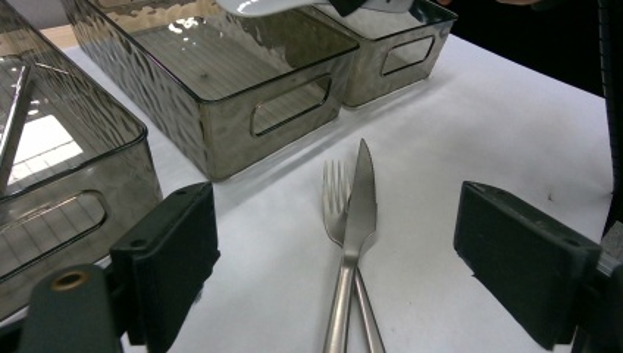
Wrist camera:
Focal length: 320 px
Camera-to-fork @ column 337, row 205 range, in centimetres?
About 24.8 cm.

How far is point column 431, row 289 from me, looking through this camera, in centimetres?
Around 21.3 cm.

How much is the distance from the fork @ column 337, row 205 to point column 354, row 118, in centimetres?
Estimated: 11.7 cm.

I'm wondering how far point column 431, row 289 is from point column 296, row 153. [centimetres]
Looks like 15.0 cm.

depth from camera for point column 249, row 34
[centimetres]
About 37.0 cm.

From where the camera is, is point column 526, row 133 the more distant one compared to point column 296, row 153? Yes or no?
Yes.

